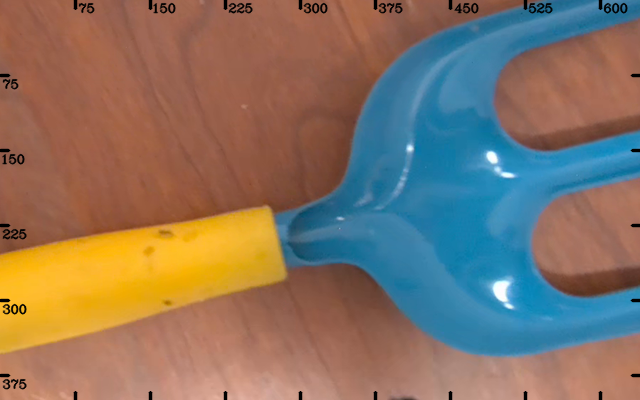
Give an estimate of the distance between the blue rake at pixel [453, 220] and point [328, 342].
42 mm
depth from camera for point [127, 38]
125 mm
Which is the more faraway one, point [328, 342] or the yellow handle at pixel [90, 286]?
point [328, 342]
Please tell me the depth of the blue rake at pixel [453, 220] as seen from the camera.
128 mm
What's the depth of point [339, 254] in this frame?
126 mm
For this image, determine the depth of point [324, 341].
136 mm
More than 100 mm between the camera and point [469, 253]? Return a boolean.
true
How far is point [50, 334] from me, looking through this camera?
112 mm
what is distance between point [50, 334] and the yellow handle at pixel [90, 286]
18 mm
